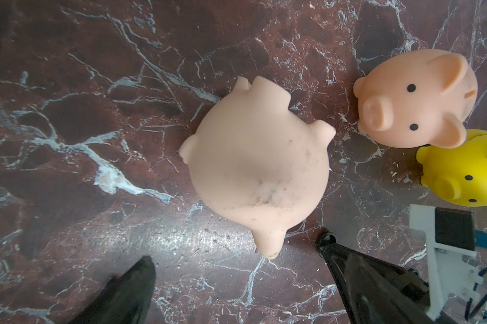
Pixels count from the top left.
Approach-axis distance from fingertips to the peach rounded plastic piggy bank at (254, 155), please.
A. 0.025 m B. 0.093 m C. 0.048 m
C
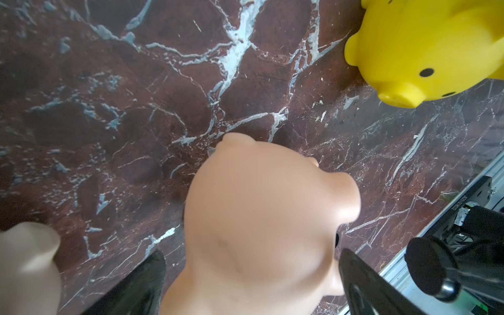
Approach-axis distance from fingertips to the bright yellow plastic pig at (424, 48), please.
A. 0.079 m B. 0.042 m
A
